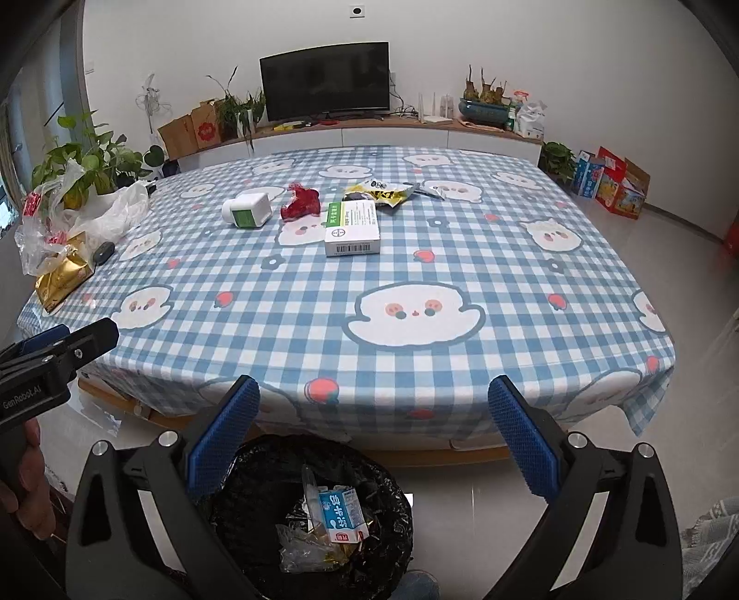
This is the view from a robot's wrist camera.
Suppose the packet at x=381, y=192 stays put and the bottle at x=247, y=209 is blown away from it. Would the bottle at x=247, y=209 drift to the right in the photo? No.
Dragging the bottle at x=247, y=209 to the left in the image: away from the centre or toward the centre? Away from the centre.
